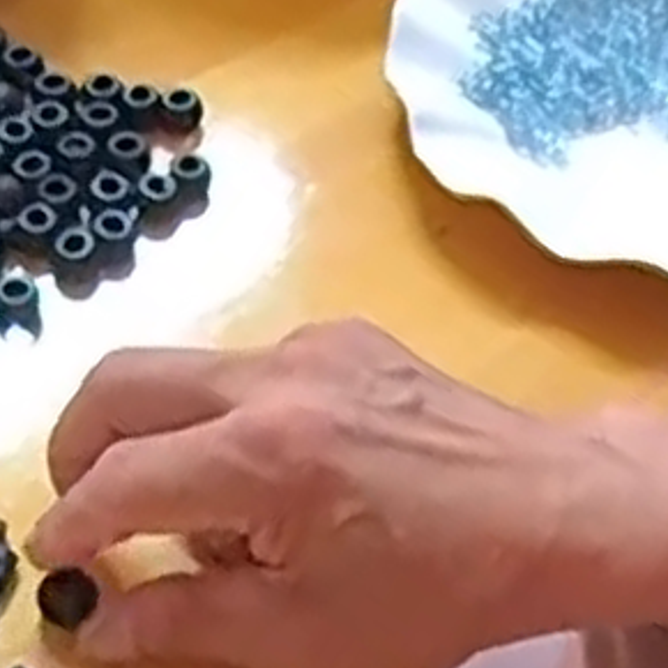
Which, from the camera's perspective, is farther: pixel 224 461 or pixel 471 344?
pixel 471 344

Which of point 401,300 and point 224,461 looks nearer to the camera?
point 224,461

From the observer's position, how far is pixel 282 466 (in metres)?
0.33

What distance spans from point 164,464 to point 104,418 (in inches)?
1.32

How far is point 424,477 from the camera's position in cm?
34.5

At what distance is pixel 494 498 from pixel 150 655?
9.8 cm

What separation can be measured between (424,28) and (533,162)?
0.202 ft

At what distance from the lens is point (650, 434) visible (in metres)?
0.37

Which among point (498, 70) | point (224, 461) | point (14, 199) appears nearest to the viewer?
point (224, 461)

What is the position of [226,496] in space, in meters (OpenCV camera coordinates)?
(-0.024, 0.037, 0.336)

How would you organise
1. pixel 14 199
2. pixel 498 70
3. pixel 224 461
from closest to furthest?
pixel 224 461 → pixel 14 199 → pixel 498 70

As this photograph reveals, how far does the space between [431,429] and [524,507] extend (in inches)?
1.12

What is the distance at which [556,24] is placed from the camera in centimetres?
53.7

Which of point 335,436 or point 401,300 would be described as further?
point 401,300

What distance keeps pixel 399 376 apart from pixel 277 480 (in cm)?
5.2

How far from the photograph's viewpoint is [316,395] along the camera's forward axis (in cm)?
34.3

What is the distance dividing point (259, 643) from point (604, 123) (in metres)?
0.24

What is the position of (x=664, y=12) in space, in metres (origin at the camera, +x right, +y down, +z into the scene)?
(0.124, -0.121, 0.549)

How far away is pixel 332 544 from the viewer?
0.34 m

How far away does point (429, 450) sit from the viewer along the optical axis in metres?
0.35

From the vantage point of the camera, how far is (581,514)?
354 mm

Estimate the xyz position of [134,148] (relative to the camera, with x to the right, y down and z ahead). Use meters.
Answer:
(-0.065, -0.061, 0.485)

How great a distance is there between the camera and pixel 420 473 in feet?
1.13
